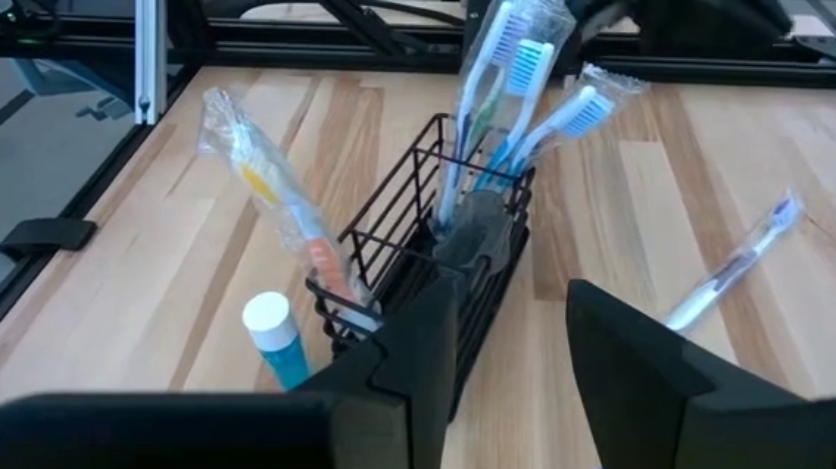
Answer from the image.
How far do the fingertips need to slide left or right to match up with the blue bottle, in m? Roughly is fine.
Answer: Left by 0.10 m.
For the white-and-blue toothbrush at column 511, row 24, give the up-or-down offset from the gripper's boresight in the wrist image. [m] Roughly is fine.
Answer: Up by 0.06 m.
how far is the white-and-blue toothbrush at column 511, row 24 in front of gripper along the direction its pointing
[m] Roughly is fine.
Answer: ~0.14 m.
